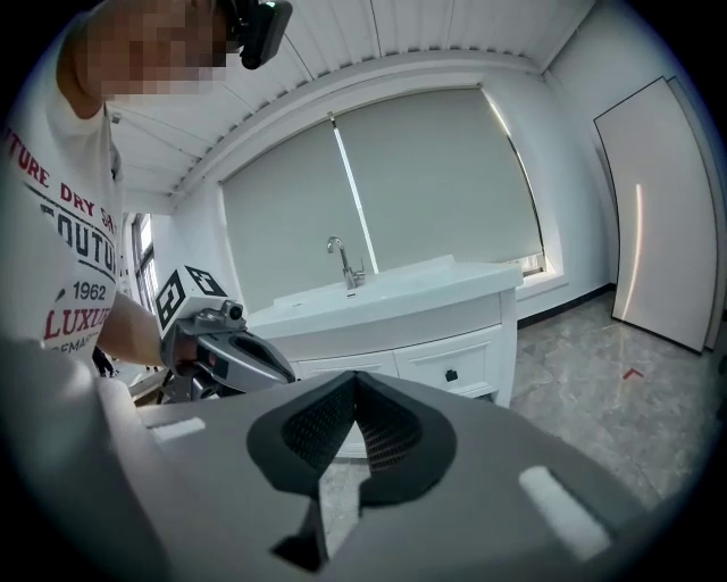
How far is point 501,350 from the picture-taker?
14.98 inches

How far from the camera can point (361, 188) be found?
1507 mm

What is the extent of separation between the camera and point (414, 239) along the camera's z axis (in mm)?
1512

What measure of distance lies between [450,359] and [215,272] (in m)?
2.546

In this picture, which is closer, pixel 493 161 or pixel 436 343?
pixel 436 343

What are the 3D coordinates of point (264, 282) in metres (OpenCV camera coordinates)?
(-1.178, -0.067, 1.902)

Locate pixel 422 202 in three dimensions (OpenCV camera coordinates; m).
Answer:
(0.551, -0.783, 1.435)

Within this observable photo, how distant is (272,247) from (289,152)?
1.112 m

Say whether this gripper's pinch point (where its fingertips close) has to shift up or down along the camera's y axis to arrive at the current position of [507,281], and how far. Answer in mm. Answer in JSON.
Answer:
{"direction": "up", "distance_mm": 68}

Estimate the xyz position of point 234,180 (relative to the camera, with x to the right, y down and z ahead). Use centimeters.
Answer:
(-170.1, -144.1, 175.2)

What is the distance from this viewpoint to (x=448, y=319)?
401 millimetres

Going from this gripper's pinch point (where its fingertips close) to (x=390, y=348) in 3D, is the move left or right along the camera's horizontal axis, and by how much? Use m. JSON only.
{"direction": "right", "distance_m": 0.082}

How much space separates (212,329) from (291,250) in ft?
5.791

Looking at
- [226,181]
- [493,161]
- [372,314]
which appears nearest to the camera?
[372,314]

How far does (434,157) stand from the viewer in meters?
1.325

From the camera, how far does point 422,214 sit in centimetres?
145.6

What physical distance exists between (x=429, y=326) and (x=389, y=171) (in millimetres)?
1581

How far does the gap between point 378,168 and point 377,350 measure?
1.650 meters

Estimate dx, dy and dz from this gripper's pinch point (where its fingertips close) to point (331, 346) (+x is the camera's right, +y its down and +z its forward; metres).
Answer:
(-0.079, 0.109, 0.354)

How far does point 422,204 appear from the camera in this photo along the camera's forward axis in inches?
56.57

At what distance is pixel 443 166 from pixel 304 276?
1.776 meters

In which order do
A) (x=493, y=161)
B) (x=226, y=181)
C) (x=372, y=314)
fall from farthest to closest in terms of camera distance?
(x=226, y=181)
(x=493, y=161)
(x=372, y=314)

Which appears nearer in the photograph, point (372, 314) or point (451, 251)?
point (372, 314)

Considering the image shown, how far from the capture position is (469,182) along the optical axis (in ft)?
4.297

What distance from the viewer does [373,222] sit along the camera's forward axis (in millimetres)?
1552

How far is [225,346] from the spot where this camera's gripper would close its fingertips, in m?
0.140

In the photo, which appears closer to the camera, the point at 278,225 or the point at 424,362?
the point at 424,362
